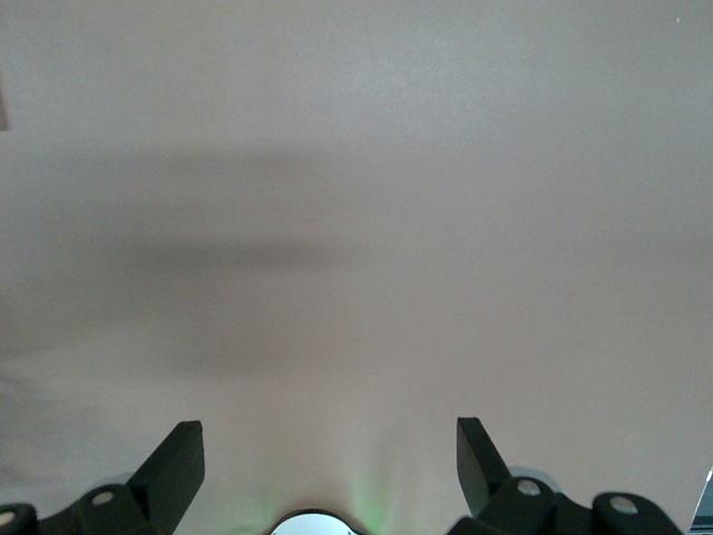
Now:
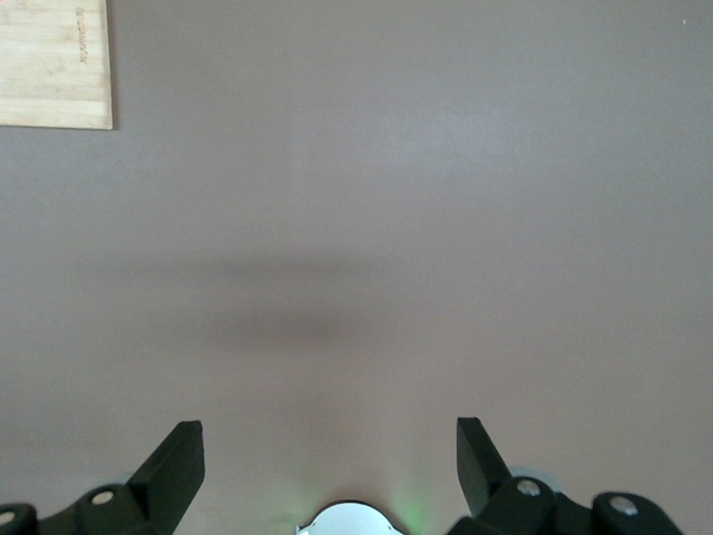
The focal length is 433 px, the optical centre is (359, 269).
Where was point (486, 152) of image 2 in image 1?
[455, 162]
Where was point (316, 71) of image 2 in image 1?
[257, 62]
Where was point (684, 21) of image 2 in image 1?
[679, 18]
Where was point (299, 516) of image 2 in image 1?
[258, 527]
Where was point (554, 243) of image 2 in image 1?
[522, 260]
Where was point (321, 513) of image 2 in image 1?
[281, 523]
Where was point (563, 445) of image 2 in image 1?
[518, 449]
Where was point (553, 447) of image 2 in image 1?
[509, 451]
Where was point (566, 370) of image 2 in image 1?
[526, 382]
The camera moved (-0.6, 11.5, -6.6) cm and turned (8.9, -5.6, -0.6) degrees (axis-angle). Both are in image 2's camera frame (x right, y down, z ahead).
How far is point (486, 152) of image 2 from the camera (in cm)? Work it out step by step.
In image 1: (455, 162)
Lens distortion: small
Without the rotation = (455, 162) rotated by (-8.9, 5.6, 0.6) degrees = (498, 231)
Parallax in y = 231 - 152 = 79 px
Pixels from centre = 231 - 269 = -38 px
Depth = (focal length * move down - pixels from centre * move ahead) / parallax = (433 * 11.5 - (-38) * (-6.6)) / 79 = (4979.5 - 250.8) / 79 = 4728.7 / 79 = 59.9 cm
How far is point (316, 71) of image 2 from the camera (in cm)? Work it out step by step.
In image 1: (257, 62)
Lens distortion: small
Without the rotation = (257, 62) rotated by (-8.9, 5.6, 0.6) degrees = (307, 142)
Parallax in y = 142 - 71 = 71 px
Pixels from centre = 142 - 269 = -127 px
Depth = (focal length * move down - pixels from centre * move ahead) / parallax = (433 * 11.5 - (-127) * (-6.6)) / 71 = (4979.5 - 838.2) / 71 = 4141.3 / 71 = 58.3 cm
